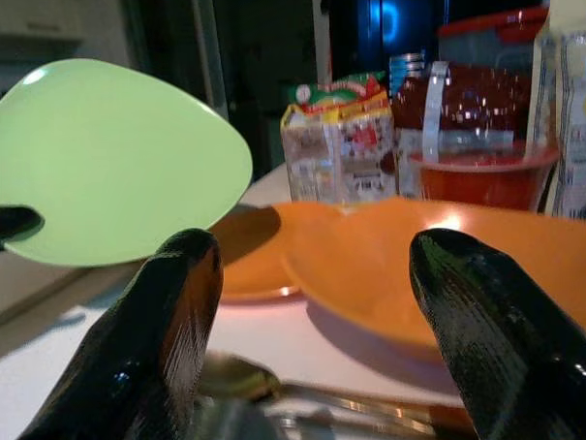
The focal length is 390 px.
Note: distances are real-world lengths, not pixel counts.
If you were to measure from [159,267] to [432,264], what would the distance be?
0.192 feet

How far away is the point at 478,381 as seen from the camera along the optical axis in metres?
0.07

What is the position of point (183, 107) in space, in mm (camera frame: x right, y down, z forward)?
(-113, -117, 398)

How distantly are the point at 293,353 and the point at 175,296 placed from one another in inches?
7.74

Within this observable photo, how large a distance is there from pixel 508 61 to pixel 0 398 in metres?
0.58

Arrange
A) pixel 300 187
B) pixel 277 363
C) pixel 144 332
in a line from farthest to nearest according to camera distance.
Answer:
pixel 300 187 > pixel 277 363 > pixel 144 332

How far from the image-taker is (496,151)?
39.8 cm

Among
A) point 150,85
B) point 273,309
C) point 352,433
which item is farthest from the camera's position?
point 150,85

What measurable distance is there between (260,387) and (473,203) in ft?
0.81

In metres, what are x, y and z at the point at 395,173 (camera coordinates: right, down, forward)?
(0.132, -0.060, 0.503)

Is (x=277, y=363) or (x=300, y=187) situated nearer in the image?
(x=277, y=363)

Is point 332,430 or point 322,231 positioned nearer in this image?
point 332,430

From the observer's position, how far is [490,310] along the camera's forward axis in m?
0.07

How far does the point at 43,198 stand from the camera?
12.37 inches

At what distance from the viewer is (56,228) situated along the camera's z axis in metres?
0.30

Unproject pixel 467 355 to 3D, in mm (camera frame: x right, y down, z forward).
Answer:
(34, 26, 77)

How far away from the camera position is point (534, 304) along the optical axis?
6.4 centimetres

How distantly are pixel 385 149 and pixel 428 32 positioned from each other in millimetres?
214

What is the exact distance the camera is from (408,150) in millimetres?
489

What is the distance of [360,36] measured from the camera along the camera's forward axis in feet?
1.96

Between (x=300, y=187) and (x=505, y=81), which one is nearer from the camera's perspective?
(x=505, y=81)

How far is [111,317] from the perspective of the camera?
0.212 feet

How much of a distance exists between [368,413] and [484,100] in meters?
0.37
